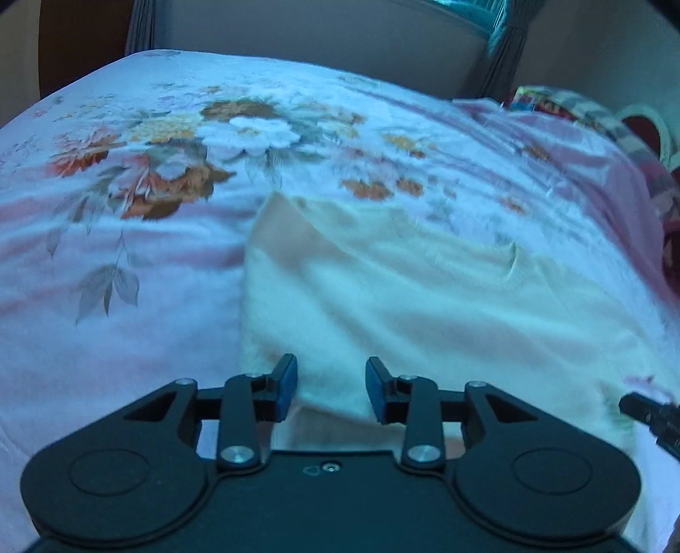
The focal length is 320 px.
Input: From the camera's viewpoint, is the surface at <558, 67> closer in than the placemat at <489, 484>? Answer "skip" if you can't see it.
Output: skip
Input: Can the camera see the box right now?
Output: No.
Input: Camera-to-bed at <127, 263> range? Answer "skip" if you can't see it.
Output: 19.9 cm.
